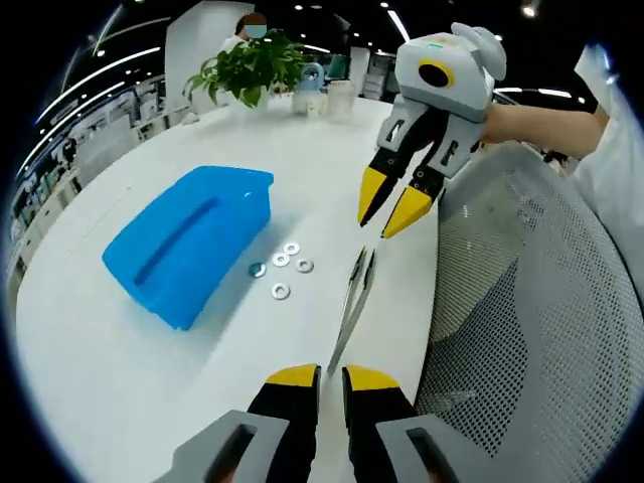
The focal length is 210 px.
What's the distance from my viewpoint to the spot at (298, 309)?
163 millimeters
What's the depth to the spot at (490, 258)?
180 millimeters
Am I right that the spot at (498, 187) is closer to the camera than the spot at (486, 114), or not?
no
Let me know the depth of the spot at (281, 338).
147 millimeters
The spot at (279, 148) and the spot at (406, 288): distance?
366 millimeters
I'd like the distance from the camera to the spot at (406, 288).
186 millimeters
Give me the depth of the spot at (279, 148).
379 millimeters
